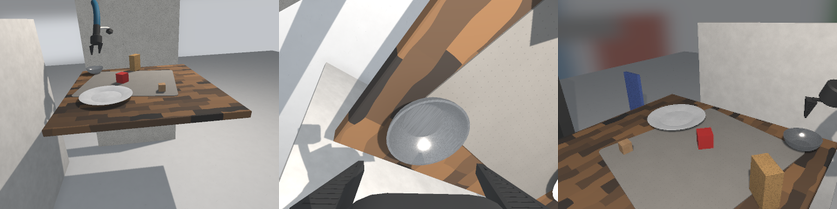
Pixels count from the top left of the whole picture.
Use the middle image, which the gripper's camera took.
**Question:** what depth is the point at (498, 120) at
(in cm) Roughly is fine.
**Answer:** about 33 centimeters

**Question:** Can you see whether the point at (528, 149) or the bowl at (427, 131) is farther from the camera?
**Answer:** the point at (528, 149)

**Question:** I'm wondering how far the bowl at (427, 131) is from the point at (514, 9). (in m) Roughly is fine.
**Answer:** about 0.19 meters

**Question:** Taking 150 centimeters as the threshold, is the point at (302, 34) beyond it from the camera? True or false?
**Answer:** false

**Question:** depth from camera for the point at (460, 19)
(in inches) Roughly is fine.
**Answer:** about 9 inches

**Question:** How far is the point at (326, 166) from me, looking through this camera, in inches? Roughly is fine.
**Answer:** about 22 inches

